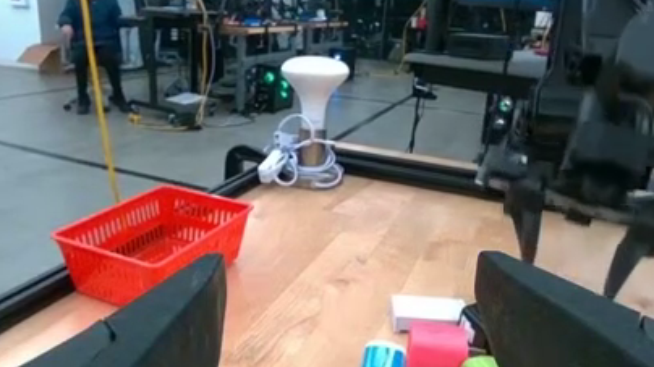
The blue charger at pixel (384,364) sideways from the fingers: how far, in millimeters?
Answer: Should be 45 millimeters to the right.
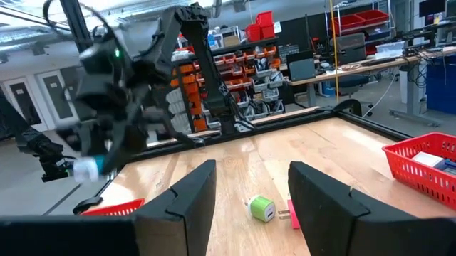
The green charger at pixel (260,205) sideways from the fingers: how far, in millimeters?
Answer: Should be 37 millimeters to the right.
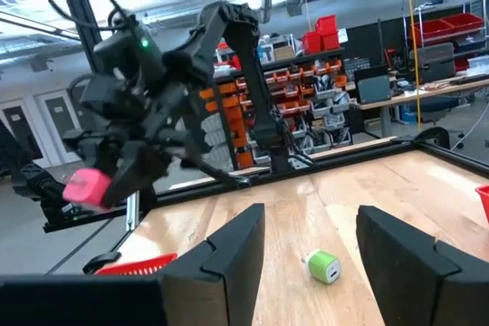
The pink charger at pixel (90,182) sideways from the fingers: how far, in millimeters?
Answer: Should be 212 millimeters to the left.
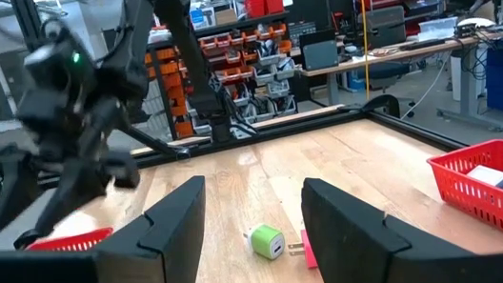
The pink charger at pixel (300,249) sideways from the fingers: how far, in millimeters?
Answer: Should be 80 millimeters to the right.
